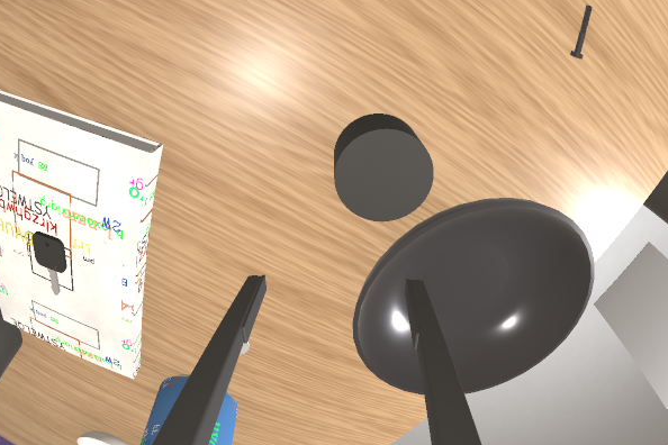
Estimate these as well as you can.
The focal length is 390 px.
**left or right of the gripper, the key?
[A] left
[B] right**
A

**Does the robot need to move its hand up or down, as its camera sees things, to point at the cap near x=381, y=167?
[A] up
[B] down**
A

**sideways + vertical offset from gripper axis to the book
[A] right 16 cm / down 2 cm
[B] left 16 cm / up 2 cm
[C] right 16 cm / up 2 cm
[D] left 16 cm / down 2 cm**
B

